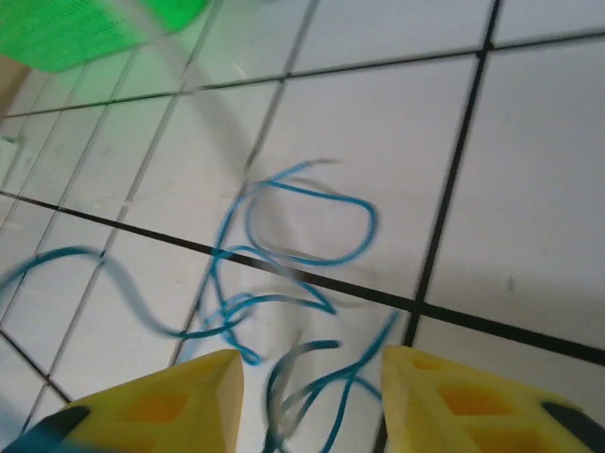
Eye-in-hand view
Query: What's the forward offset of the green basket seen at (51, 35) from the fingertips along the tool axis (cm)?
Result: Roughly 30.2 cm.
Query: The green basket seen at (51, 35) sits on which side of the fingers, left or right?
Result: Left.
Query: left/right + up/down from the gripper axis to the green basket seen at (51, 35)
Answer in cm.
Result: Left by 22.6 cm; up by 8.1 cm.
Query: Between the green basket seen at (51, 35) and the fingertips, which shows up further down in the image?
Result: The fingertips.
